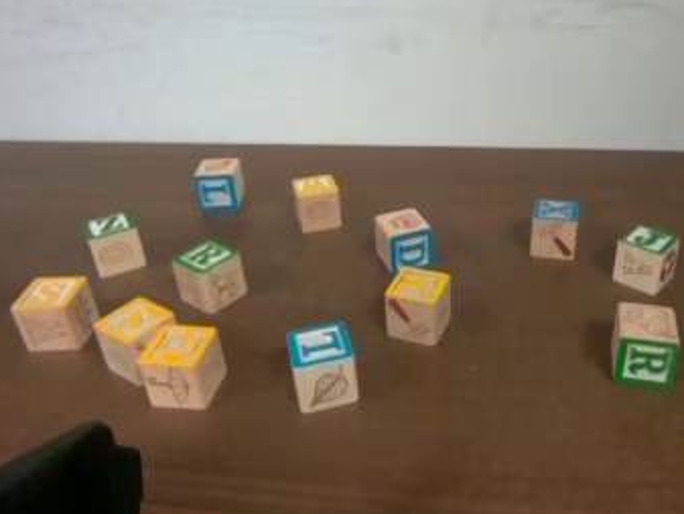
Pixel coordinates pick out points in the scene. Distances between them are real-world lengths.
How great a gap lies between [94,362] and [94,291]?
75mm

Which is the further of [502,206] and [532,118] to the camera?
[532,118]

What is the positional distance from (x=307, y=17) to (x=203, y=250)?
10.40 inches

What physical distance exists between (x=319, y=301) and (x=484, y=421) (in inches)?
5.56

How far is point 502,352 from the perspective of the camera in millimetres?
366

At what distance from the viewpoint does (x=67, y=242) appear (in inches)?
20.46

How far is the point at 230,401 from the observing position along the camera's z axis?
0.359 m

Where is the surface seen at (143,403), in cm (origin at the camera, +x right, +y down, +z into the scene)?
(-10.1, 7.5, 36.6)

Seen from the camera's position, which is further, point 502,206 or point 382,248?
point 502,206

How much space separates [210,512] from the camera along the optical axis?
0.302 m

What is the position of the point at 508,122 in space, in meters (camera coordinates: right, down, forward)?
(0.157, -0.126, 0.597)

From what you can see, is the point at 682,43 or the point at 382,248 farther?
the point at 682,43

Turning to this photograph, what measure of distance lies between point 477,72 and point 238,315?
0.315m

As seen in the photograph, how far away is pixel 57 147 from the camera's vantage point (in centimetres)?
68.7

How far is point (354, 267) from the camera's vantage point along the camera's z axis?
0.456m

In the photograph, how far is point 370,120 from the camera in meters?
0.624

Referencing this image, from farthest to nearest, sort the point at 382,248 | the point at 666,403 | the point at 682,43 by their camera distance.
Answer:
the point at 682,43, the point at 382,248, the point at 666,403

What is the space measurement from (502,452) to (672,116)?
406 millimetres

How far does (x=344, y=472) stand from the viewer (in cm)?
31.1

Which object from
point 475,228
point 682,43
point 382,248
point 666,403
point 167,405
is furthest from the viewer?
point 682,43

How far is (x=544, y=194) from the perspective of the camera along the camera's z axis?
1.714 feet

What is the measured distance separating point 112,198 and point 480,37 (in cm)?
34.1

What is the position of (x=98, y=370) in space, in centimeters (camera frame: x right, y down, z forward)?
(-13.2, 6.2, 39.2)
